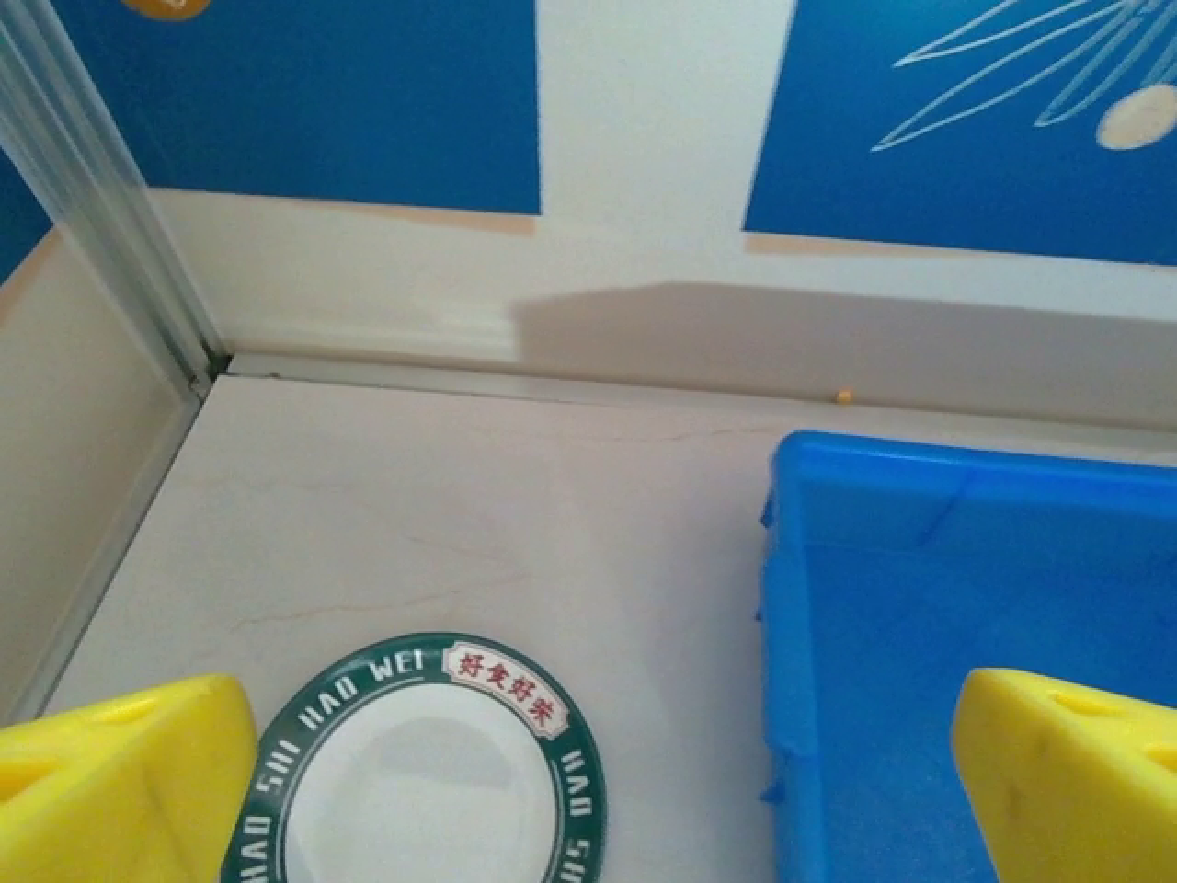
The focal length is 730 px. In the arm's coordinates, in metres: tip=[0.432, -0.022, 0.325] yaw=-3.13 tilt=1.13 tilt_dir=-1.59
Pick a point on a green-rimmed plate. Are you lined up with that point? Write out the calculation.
Green-rimmed plate: at (416, 773)
Where the gripper would land if lowered straight down: below the image
Gap right in the image: about -0.079 m
Gap up in the image: about 0.069 m
Image right, in the arm's axes = (cos(yaw), sin(yaw)) = (cos(-3.13), sin(-3.13)) = (-1.000, -0.012)
Image up, in the arm's axes = (-sin(yaw), cos(yaw)) = (0.012, -1.000)
Move = gap right * image right + gap up * image up = -0.079 * (-1.000, -0.012) + 0.069 * (0.012, -1.000) = (0.080, -0.068) m
New position = tip + move = (0.432, -0.022) + (0.080, -0.068) = (0.512, -0.090) m
Length of the move = sqrt(0.080^2 + (-0.068)^2) = 0.105 m
Lined up (within 0.02 m)? 0.105 >= 0.02, so no
